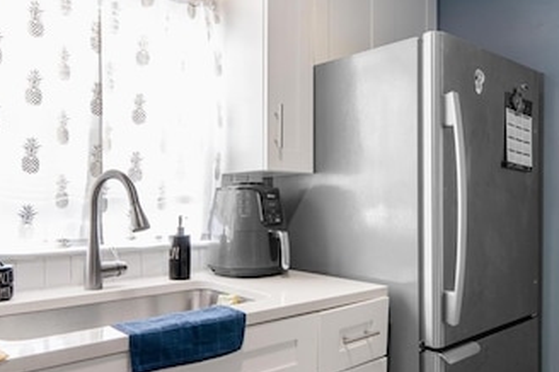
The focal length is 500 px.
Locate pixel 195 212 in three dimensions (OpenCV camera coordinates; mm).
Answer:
(-334, 104, 2004)

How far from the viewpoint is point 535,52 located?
7.44 feet

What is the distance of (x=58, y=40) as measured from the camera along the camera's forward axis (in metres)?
1.66

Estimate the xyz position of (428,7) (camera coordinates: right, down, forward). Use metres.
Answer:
(0.78, -0.93, 2.62)

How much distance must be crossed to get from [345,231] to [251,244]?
35cm

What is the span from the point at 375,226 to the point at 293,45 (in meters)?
0.77

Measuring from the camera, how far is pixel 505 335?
1.93 m

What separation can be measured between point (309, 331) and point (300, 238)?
65 cm

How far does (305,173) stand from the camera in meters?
2.01

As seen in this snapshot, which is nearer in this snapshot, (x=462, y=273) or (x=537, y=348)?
(x=462, y=273)

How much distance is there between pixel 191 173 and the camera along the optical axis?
1998mm

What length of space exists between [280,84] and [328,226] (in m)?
0.57

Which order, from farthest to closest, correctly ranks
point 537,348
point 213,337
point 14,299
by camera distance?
point 537,348
point 14,299
point 213,337

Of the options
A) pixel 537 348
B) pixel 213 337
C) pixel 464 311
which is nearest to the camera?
pixel 213 337

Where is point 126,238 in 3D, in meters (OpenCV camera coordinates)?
(-0.55, 0.19, 1.82)

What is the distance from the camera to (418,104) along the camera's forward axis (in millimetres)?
1669

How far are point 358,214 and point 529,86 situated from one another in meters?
0.94

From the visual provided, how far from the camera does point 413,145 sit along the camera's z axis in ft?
5.49

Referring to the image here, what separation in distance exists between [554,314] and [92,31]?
216 cm

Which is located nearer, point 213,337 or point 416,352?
point 213,337

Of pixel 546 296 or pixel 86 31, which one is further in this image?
pixel 546 296

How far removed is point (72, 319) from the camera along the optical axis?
150 centimetres

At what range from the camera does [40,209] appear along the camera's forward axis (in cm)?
162
